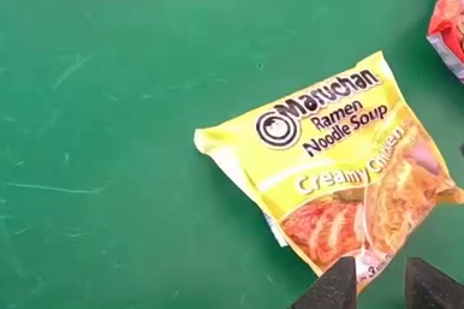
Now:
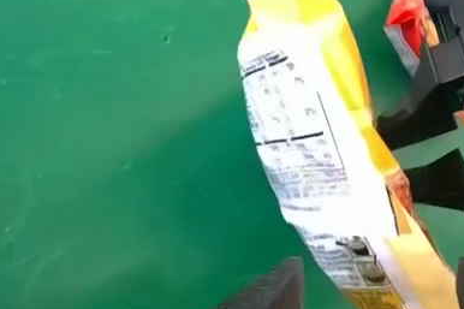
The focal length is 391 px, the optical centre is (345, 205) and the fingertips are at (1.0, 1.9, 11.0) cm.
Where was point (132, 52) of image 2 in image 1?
[239, 77]
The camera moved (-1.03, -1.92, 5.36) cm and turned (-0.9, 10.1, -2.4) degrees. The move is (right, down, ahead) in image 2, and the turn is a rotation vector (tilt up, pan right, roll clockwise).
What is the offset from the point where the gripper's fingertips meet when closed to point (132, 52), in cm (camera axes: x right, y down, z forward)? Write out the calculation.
Same point in image 1: (239, 77)
Lens distortion: small
With the camera's turn undone = (239, 77) rotated by (0.9, -10.1, 2.4) degrees = (166, 55)
Shift in x = 166 - 132 = 34 px
Pixels from centre = 166 - 345 = -179 px
Depth = (focal length * move right - pixels from centre * move ahead) / shift = (391 * (-1.03) - (-179) * 5.36) / 34 = (-402.73 - (-959.44)) / 34 = 556.71 / 34 = 16.4 cm
Right of the camera ≈ -9.1 cm
Down from the camera ≈ -6.5 cm
Offset = (right, down, depth) - fingertips = (-9.1, -6.5, 16.4) - (1.0, 1.9, 11.0) = (-10.1, -8.4, 5.4) cm
Between the fingers? no
